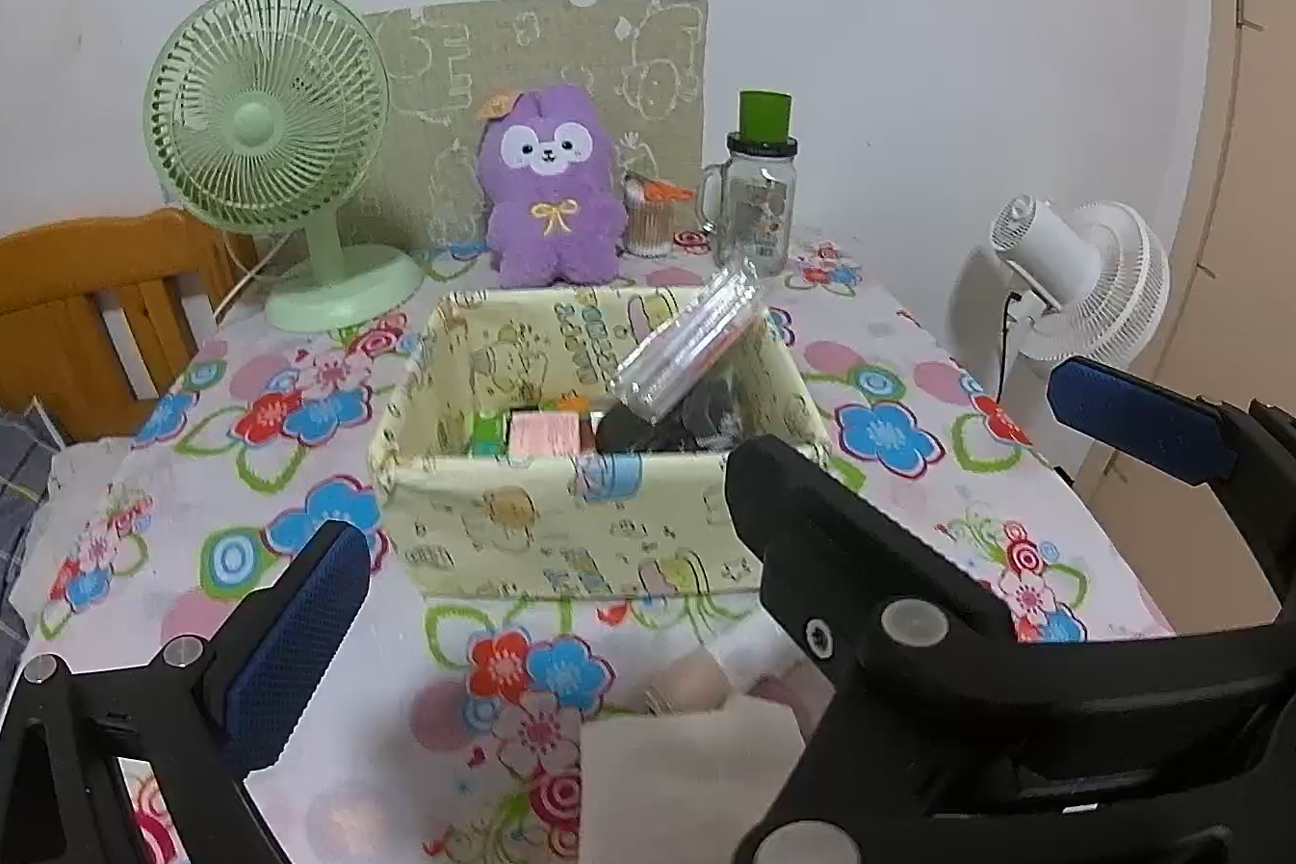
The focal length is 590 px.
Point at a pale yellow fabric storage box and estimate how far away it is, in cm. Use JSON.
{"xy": [592, 525], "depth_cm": 24.1}
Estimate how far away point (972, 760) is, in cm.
3.6
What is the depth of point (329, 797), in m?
0.18
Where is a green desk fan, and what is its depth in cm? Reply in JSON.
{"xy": [266, 99], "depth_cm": 35.8}
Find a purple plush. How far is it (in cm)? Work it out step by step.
Pixel: (544, 160)
Opposite edges: (490, 197), (613, 179)
Size in the image = sqrt((613 - 490)^2 + (197 - 179)^2) = 124 px
Actual size: about 12.4 cm
Distance from the camera = focal length * actual size / size in the image = 590 * 12.4 / 124 = 59.0 cm
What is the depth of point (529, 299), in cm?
34.9
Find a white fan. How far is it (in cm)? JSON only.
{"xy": [1095, 269], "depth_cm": 59.1}
